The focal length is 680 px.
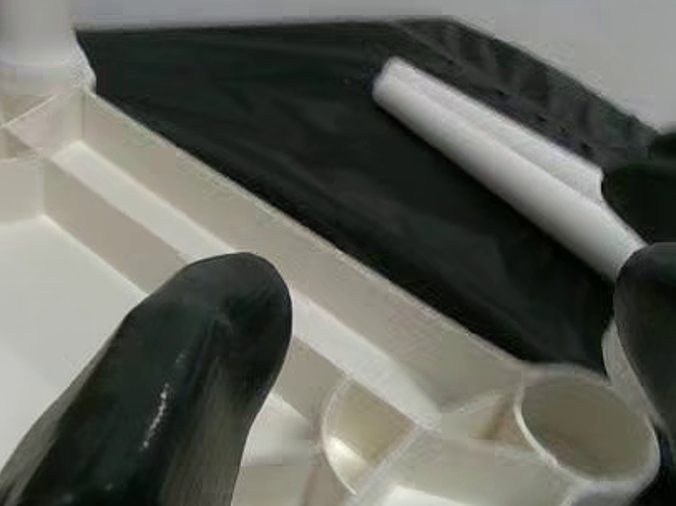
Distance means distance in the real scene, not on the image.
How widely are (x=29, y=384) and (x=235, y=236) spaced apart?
4.00 inches

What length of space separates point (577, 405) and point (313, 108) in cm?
26.9

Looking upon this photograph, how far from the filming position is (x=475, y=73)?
0.583 metres

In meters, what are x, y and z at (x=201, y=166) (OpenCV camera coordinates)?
(-0.060, -0.039, 0.305)

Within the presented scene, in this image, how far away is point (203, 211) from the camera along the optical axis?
0.988ft

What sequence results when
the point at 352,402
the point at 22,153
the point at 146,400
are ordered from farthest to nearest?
1. the point at 22,153
2. the point at 352,402
3. the point at 146,400

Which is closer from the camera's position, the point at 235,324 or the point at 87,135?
the point at 235,324

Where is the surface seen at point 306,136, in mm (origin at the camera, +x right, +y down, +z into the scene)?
(-19, -72, 414)

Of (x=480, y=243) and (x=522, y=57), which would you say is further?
(x=522, y=57)

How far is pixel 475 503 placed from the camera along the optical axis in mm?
213

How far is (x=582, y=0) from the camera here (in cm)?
83.5

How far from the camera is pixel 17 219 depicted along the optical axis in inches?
11.55

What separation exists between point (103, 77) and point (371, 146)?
6.57 inches

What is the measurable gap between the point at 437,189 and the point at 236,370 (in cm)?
32.8

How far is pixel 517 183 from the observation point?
393 millimetres

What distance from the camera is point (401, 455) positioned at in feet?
0.708

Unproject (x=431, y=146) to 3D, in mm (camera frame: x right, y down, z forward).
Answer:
(63, -72, 446)

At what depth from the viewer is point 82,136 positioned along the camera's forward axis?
1.056 ft

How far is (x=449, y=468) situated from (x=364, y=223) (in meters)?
0.160

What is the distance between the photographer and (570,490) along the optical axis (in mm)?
213

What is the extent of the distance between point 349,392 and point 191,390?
0.564ft

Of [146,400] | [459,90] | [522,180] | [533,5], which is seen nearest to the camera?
[146,400]

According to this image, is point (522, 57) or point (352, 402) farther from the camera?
point (522, 57)
